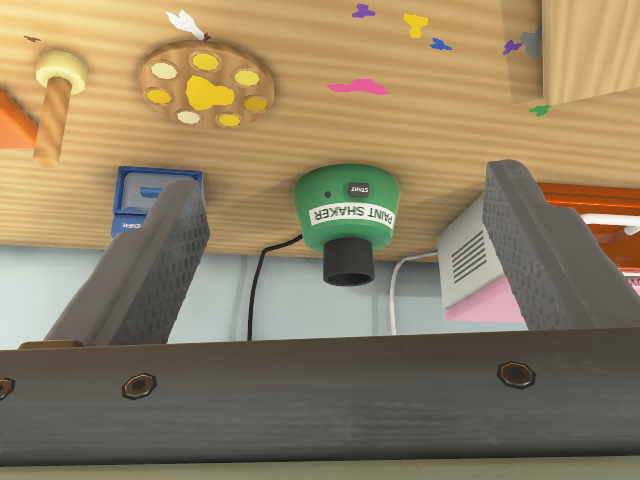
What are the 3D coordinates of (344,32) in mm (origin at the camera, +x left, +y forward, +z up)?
(-16, 354, 137)

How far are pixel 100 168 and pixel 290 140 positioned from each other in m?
0.195

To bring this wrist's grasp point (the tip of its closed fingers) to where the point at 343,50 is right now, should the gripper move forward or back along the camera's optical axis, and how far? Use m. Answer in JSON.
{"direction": "forward", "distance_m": 0.207}

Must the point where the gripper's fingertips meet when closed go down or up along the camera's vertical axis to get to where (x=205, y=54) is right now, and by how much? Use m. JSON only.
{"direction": "up", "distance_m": 0.112}

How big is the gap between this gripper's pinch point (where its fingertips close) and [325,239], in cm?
37.5

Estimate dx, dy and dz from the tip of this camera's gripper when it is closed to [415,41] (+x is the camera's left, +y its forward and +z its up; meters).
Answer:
(-0.058, 0.200, 0.122)

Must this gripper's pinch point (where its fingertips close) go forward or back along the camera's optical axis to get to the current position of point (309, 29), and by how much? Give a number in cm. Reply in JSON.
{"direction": "forward", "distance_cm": 18.8}

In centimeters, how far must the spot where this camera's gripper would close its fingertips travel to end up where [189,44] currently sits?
24.4

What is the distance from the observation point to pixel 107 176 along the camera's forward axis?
541 mm

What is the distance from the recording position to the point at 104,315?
0.353ft

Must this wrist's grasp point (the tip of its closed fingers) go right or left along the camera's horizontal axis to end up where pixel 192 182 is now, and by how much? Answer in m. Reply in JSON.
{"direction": "left", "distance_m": 0.045}

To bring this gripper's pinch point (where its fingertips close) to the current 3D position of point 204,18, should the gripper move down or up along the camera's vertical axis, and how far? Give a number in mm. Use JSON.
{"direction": "up", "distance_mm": 129}

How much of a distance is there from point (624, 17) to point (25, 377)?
37.1 cm

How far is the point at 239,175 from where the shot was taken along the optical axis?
54.3 centimetres

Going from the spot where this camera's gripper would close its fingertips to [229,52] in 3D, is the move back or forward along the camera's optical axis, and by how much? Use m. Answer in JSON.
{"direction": "forward", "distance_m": 0.197}

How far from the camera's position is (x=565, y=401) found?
6.5 centimetres

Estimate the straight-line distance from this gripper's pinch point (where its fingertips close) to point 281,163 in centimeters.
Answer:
36.5

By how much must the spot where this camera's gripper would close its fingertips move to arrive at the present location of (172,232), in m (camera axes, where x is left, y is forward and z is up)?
(0.045, -0.026, -0.010)

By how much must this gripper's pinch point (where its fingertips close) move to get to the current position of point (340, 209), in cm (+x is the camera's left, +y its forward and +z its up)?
(-1.3, 34.9, 1.7)

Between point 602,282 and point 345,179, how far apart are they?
16.50 inches
